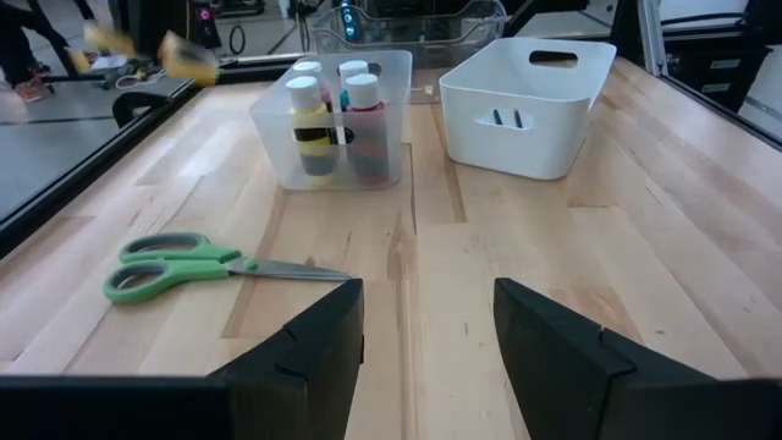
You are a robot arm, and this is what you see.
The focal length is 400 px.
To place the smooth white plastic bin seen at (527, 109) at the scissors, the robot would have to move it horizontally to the left in the image.
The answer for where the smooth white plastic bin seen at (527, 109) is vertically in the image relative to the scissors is up.
